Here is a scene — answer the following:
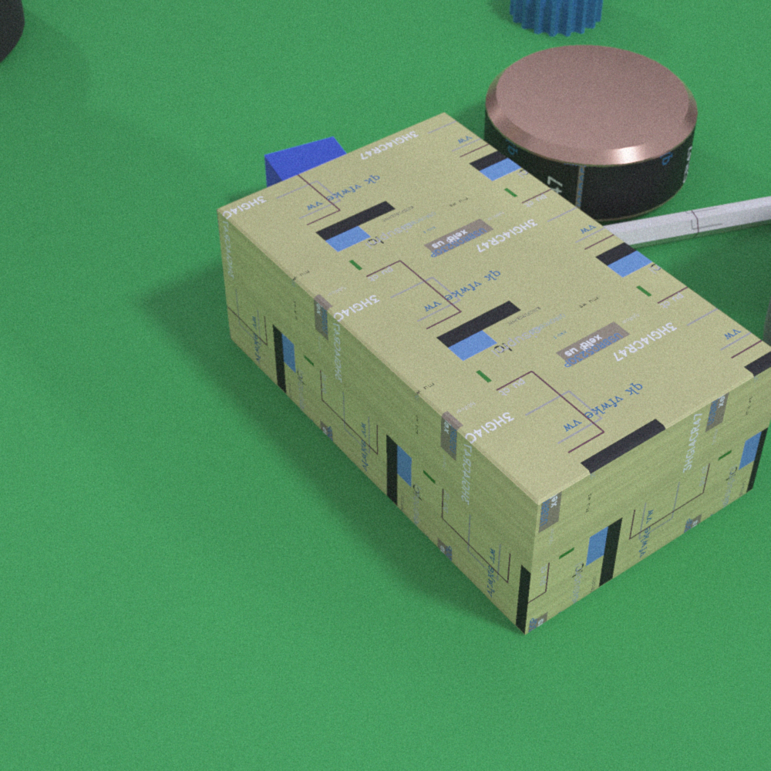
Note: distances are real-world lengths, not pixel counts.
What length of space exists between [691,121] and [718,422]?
184mm

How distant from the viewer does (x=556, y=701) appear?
0.411 m

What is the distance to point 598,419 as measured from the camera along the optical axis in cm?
40.9

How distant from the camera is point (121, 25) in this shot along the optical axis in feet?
2.251

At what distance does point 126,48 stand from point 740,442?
0.369 m

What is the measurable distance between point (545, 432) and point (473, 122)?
0.254 metres

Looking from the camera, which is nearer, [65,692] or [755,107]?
[65,692]

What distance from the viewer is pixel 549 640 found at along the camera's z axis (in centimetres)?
42.7

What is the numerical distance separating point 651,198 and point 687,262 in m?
0.031

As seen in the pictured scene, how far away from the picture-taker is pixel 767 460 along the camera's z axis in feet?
1.571

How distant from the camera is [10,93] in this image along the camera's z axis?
644mm

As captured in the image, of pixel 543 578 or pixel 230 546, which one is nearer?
pixel 543 578

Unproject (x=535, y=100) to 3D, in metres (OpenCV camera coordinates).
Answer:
(0.060, -0.114, 0.573)

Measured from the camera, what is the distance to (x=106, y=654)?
424 mm

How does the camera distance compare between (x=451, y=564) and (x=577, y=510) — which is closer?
(x=577, y=510)

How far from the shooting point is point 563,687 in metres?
0.415

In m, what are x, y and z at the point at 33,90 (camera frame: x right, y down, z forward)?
(-0.158, -0.133, 0.645)
